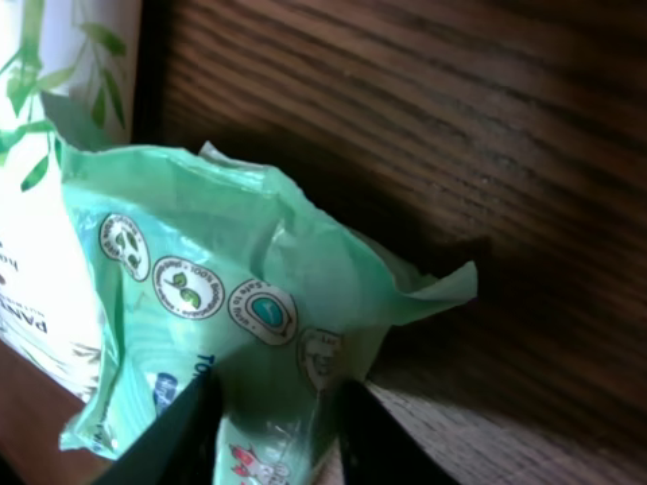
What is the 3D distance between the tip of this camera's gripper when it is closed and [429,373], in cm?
3.3

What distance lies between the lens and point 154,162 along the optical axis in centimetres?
7.6

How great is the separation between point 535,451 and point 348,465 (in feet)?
0.124

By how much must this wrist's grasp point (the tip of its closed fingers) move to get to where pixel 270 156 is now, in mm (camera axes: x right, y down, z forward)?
(-2, -53, 1)

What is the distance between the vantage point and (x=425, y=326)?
0.305 ft

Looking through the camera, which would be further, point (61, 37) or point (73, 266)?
point (73, 266)

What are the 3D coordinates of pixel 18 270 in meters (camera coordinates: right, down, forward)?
(-0.077, 0.007, 0.102)

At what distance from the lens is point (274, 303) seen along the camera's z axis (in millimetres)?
77

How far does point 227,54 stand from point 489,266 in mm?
68

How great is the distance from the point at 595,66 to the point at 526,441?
0.069 meters

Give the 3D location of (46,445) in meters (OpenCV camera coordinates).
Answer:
(-0.152, 0.112, 0.225)

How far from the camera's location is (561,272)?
7.7cm

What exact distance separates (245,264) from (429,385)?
0.050 m

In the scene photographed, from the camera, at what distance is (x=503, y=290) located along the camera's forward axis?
0.083m

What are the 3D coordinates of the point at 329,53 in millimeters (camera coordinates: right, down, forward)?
(1, -35, 82)

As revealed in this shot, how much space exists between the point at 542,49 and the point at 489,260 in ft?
0.115

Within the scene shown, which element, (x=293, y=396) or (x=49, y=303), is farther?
(x=49, y=303)

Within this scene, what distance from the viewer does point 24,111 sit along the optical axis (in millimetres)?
74

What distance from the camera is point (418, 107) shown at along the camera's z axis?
7.8cm

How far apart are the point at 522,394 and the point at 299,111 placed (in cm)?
7.0

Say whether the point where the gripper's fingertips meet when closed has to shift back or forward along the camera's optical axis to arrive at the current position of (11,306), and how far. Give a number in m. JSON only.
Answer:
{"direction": "forward", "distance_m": 0.021}

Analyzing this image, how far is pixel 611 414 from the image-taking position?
8.2 centimetres

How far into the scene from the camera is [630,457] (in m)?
0.083

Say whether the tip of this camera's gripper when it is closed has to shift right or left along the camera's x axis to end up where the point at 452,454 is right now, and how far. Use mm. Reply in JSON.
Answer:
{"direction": "right", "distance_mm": 38}
